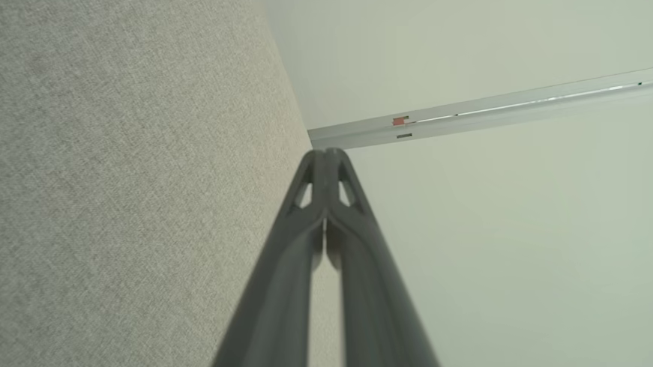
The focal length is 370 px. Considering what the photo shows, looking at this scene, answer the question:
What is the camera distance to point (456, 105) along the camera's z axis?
778 mm

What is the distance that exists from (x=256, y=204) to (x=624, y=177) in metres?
0.863

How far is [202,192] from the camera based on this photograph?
0.244 metres

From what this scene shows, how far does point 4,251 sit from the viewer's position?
13.5 centimetres

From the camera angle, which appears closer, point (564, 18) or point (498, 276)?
point (564, 18)

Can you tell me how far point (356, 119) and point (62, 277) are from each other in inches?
28.47

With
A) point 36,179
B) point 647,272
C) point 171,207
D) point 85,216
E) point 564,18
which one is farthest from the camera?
point 647,272

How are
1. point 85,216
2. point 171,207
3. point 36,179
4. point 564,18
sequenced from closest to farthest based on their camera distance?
point 36,179 → point 85,216 → point 171,207 → point 564,18

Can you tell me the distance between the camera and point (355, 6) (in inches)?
26.78

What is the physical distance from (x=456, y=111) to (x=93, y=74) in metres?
0.739

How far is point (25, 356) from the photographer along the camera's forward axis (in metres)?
0.144

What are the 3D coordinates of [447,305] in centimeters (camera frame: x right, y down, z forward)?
(35.8, 35.8, 114.1)

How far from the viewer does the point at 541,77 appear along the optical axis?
0.718 meters

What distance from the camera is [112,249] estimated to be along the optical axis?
17.9cm

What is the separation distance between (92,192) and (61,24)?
80 millimetres

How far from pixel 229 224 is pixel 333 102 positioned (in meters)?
0.589

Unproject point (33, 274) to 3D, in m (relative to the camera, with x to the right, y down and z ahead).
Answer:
(-0.119, 0.037, 0.145)

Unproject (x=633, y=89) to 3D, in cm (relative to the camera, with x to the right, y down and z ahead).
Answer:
(59.6, -18.1, 69.7)

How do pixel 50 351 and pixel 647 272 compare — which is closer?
pixel 50 351

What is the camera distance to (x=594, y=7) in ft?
2.062

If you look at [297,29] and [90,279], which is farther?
[297,29]

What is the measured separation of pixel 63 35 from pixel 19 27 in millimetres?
20

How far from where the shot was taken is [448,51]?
71.2 centimetres
